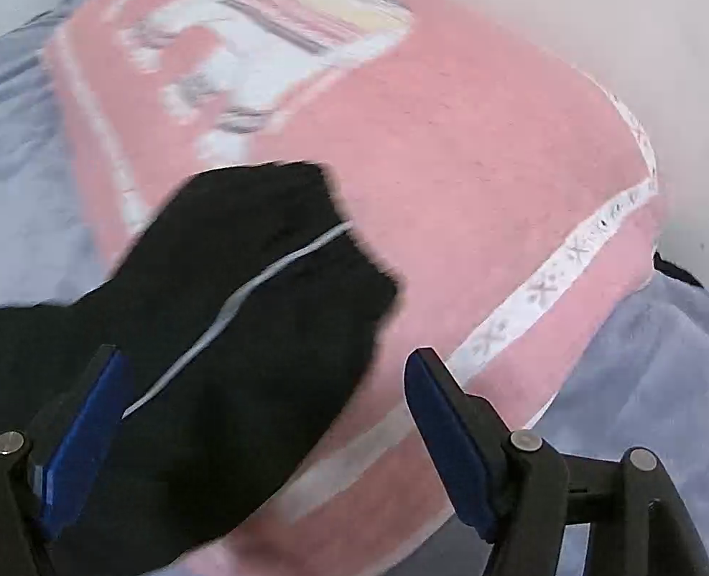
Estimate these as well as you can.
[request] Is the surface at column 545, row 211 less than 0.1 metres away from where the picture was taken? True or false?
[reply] false
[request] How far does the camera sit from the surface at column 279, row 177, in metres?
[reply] 0.227 metres
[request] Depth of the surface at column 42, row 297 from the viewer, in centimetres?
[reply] 27.4 centimetres
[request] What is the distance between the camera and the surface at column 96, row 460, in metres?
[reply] 0.077 metres
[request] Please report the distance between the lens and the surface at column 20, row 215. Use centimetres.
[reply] 32.6 centimetres
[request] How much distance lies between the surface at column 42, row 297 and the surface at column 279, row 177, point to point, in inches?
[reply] 8.3 inches
